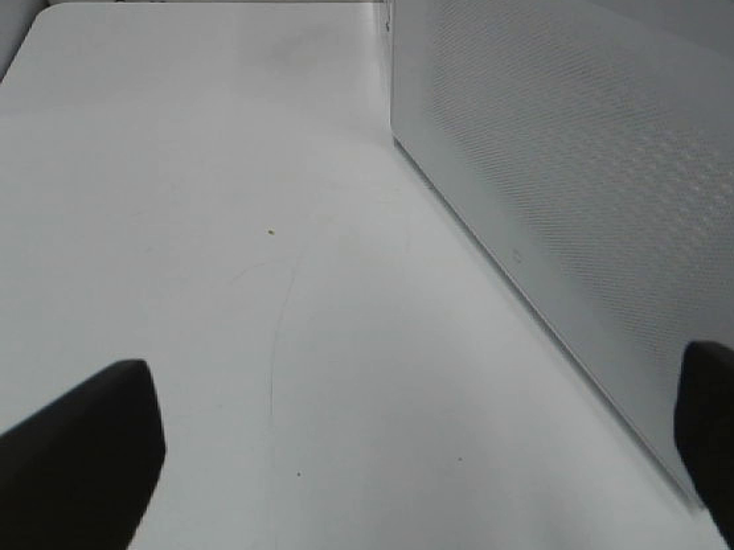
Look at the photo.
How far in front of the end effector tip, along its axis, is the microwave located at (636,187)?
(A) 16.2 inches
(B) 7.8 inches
(B)
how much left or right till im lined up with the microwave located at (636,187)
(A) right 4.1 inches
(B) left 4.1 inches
(A)
